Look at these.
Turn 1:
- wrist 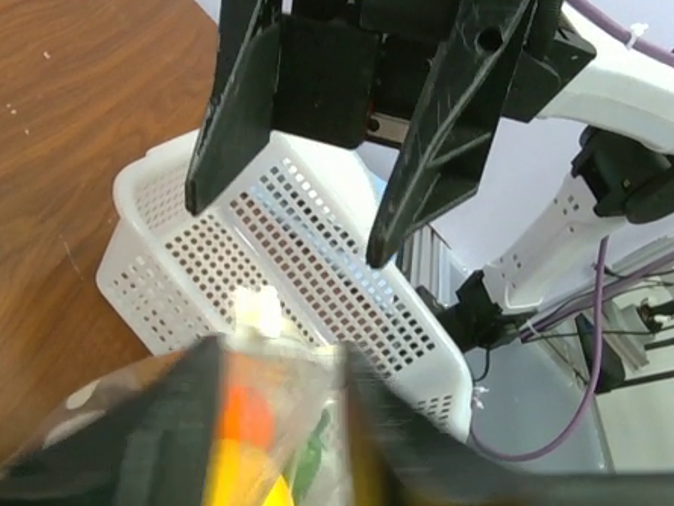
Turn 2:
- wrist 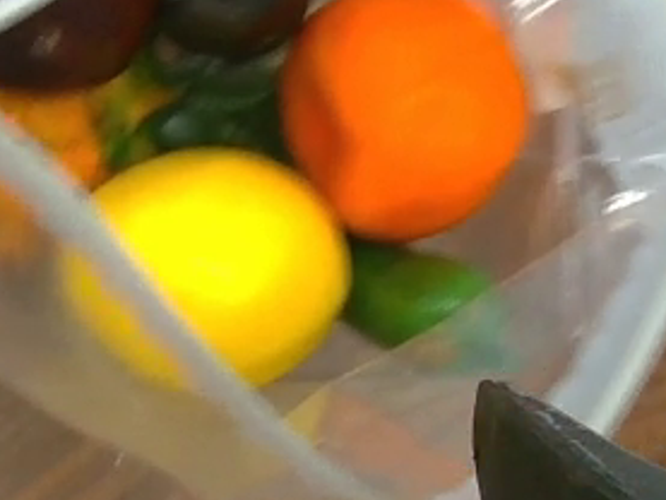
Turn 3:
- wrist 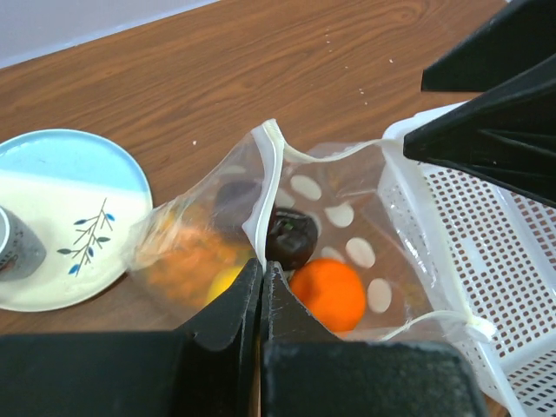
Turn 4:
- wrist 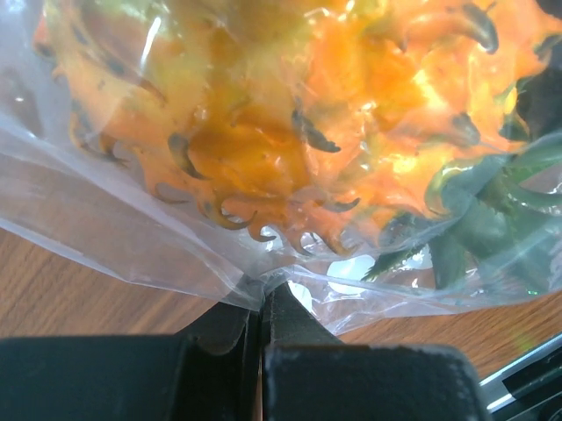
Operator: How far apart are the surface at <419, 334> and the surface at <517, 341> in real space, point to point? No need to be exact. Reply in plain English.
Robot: It comes to 3 inches.
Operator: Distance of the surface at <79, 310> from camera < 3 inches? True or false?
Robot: false
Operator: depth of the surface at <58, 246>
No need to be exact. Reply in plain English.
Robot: 7 inches, roughly.
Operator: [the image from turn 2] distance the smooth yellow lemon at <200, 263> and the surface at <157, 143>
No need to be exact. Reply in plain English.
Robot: roughly 2 inches
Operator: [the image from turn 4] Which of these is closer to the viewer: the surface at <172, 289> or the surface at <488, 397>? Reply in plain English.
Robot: The nearer one is the surface at <172, 289>.
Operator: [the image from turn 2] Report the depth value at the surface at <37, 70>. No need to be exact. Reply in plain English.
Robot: 9 inches.
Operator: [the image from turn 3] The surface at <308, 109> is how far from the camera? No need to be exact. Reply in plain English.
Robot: It's about 20 inches away.
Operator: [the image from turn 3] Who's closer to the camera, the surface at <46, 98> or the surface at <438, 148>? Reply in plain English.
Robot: Pretty sure it's the surface at <438, 148>.
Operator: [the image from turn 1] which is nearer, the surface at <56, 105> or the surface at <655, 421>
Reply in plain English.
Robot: Should be the surface at <56, 105>.
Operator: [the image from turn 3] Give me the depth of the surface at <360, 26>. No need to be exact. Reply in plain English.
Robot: 23 inches or so.
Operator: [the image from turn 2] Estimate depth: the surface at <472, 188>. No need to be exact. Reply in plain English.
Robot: 10 inches or so.
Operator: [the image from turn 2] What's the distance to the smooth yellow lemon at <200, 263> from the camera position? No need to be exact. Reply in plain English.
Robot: Depth: 9 inches.
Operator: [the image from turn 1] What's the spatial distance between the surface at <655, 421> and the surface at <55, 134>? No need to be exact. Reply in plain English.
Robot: It comes to 113 inches.
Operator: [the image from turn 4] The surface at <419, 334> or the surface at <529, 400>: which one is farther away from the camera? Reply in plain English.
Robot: The surface at <529, 400> is farther.
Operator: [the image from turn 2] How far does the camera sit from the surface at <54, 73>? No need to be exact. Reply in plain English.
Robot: Around 9 inches.
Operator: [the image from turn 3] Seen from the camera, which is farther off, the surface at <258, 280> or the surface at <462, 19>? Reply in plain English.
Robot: Looks like the surface at <462, 19>.
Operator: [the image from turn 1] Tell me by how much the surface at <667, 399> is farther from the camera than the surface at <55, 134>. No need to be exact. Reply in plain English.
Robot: Roughly 87 inches.
